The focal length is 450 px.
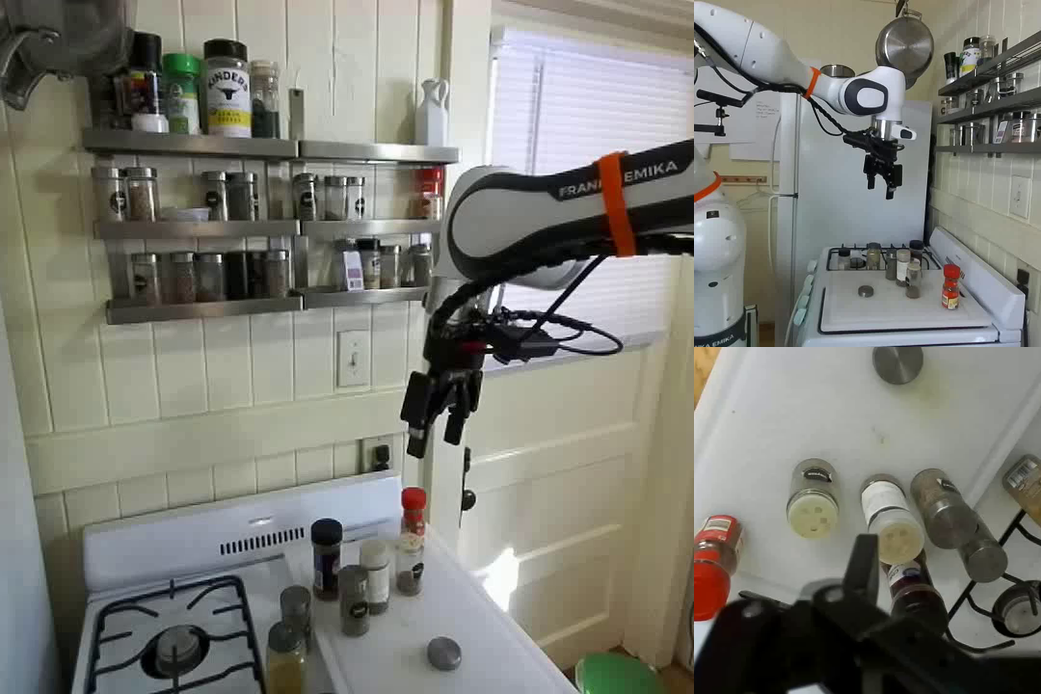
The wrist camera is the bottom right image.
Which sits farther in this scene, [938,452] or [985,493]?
[985,493]

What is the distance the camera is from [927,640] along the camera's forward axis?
0.297 ft

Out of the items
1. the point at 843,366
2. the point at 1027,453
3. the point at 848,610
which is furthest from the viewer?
the point at 1027,453

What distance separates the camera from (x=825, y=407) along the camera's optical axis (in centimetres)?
42.3

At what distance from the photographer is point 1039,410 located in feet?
1.547

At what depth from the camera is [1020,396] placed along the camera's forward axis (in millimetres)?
434

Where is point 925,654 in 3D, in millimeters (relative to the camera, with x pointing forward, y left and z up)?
(87, -11, -25)

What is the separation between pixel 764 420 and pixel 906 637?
14.44 inches

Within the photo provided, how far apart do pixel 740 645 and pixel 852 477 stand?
0.365 metres

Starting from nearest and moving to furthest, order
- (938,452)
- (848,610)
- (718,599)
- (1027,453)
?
(848,610) → (718,599) → (938,452) → (1027,453)

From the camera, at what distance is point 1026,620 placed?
61.0 centimetres

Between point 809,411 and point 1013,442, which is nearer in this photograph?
point 809,411

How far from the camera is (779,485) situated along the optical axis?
45.5 centimetres

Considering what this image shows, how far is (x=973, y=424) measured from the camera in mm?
443

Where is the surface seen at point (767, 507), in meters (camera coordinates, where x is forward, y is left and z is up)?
(0.465, 0.098, 0.014)

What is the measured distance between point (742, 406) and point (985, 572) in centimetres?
28.7

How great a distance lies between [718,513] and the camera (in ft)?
1.522

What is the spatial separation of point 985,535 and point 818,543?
17.8cm

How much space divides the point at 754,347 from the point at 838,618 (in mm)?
348

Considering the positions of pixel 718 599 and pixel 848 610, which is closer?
pixel 848 610

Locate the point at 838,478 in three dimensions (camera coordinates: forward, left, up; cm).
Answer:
(45.5, 2.8, 4.2)

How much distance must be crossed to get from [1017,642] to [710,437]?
19.22 inches

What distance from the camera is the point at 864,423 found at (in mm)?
433
